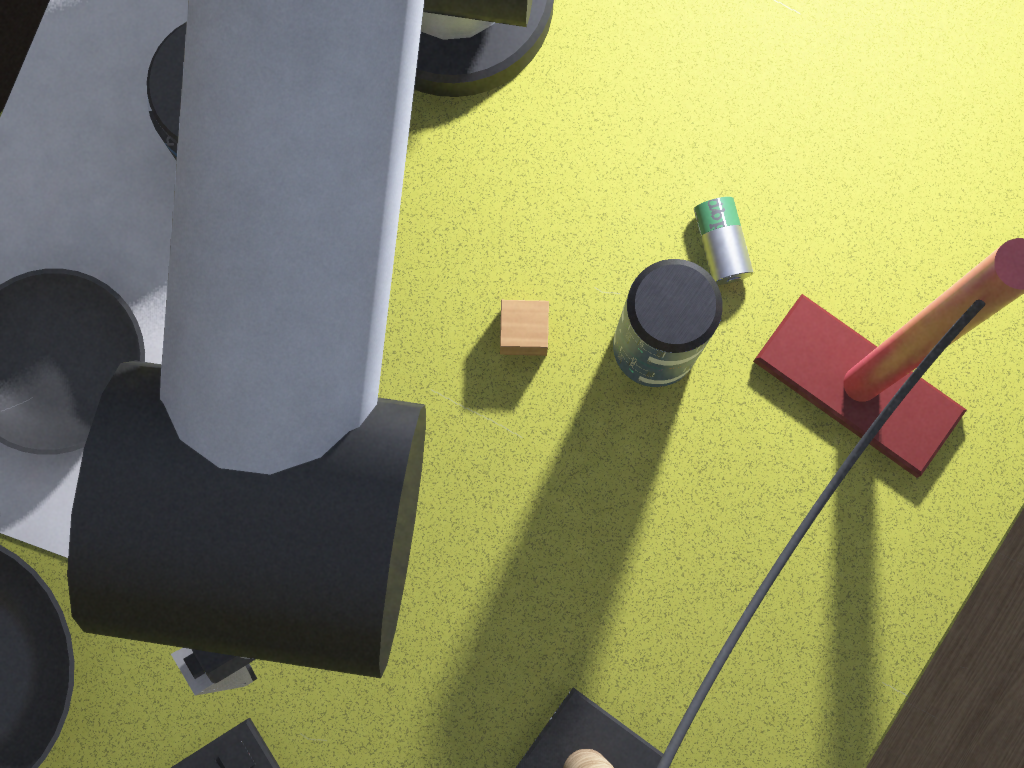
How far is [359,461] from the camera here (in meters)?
0.58

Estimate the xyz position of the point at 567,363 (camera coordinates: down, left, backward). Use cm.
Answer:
(-1.3, -3.5, -108.5)

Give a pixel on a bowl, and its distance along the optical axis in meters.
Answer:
(59, 356), 1.079 meters

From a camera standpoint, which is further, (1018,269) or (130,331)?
(130,331)

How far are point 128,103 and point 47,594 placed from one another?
317 mm

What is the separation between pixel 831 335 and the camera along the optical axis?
3.521ft

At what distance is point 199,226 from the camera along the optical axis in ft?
1.82

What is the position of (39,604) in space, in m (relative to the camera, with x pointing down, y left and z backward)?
(0.132, 0.283, -1.038)

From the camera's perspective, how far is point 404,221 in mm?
1099

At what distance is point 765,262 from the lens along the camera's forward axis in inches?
43.13

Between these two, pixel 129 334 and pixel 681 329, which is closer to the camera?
pixel 681 329

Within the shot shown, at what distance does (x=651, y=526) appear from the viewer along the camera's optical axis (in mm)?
1069

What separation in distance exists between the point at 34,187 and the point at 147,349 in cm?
12.9

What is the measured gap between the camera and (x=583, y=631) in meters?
1.06

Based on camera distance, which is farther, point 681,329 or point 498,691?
point 498,691

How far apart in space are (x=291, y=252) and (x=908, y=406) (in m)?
0.61

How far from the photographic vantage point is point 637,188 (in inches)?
43.41

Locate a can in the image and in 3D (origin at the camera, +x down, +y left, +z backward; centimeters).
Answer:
(666, 322), at (-3.4, -8.5, -95.3)

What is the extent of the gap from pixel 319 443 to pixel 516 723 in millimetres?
513
